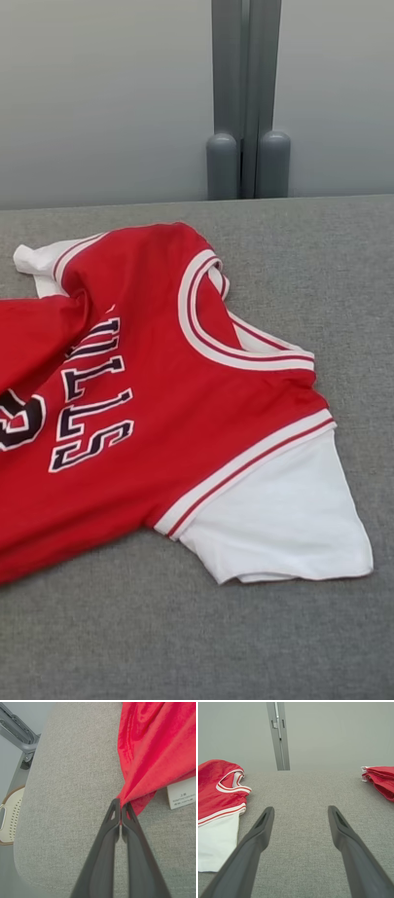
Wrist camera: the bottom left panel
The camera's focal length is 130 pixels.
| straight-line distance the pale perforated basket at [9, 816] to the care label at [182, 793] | 68.0 cm |
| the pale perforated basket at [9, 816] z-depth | 61.4 cm |
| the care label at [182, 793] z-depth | 11.7 cm |
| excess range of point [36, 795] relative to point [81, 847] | 6.6 cm |
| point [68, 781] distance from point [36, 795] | 6.5 cm |
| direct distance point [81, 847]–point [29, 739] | 95.6 cm |
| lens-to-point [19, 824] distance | 23.5 cm |
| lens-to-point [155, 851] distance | 12.9 cm |
